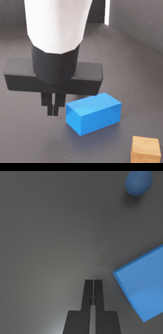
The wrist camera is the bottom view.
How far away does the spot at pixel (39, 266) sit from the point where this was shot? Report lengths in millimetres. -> 193 millimetres.
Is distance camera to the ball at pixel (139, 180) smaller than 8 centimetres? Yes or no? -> No.
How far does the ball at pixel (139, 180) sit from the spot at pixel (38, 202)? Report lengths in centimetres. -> 17.7 centimetres.
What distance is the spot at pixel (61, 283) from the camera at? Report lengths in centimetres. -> 17.9 centimetres.
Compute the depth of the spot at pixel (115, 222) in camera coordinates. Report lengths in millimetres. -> 176 millimetres.
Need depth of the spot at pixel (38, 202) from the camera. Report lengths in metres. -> 0.215 metres.
